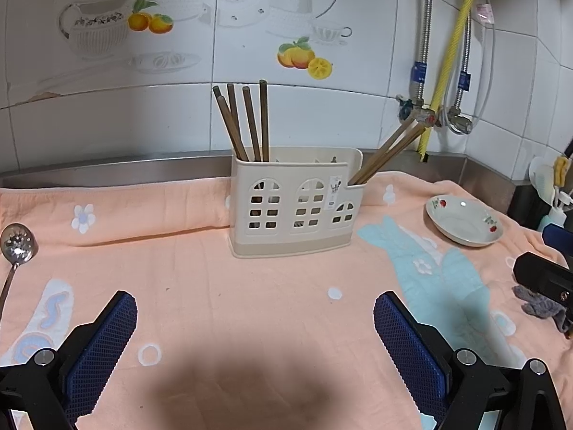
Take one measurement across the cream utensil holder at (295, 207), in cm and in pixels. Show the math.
Physical size ~ 15.4 cm
Edge pixels: (297, 147), (297, 253)
Apparent size = 253 - 147 = 106 px
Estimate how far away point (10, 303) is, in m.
0.274
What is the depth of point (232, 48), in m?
0.388
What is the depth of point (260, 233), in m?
0.398
